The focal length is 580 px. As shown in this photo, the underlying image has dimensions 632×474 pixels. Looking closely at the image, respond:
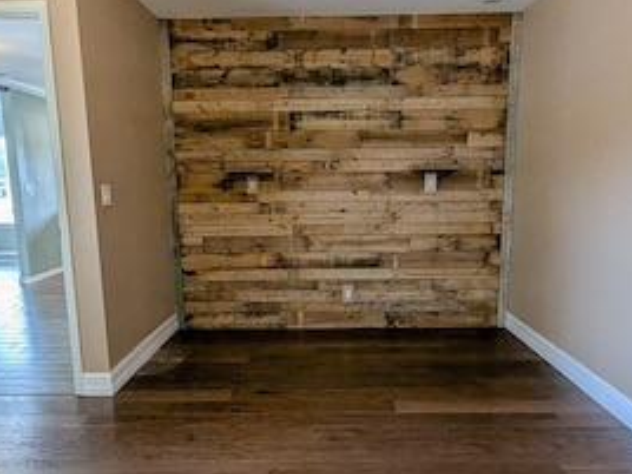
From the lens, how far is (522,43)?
456 centimetres

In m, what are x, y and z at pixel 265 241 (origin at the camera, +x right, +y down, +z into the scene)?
(-0.42, 0.06, 4.82)

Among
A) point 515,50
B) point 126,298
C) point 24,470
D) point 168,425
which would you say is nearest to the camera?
point 24,470

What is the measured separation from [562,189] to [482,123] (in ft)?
3.72

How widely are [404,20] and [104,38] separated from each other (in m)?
2.26

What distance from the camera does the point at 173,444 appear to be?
2683 mm

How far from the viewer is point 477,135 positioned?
4740 millimetres

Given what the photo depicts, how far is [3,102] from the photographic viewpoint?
713cm

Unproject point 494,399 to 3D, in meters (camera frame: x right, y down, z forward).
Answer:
(1.00, 0.93, 3.22)

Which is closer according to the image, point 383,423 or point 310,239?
point 383,423

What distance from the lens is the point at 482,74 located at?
4.69 metres

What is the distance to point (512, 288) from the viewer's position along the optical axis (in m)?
4.69

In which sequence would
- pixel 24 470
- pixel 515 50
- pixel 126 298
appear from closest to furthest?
pixel 24 470
pixel 126 298
pixel 515 50

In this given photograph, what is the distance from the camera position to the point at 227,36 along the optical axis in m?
4.68

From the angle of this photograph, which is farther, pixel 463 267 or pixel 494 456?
pixel 463 267

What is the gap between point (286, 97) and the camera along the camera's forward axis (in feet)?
15.4

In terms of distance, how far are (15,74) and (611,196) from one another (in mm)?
6081

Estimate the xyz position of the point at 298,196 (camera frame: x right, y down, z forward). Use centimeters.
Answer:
(-15, -30, 478)

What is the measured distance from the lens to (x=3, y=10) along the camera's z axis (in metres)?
3.10

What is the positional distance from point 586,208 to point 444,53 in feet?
6.01

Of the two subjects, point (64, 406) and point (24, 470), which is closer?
point (24, 470)

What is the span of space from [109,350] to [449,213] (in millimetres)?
2826

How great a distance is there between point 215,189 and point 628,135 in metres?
2.97
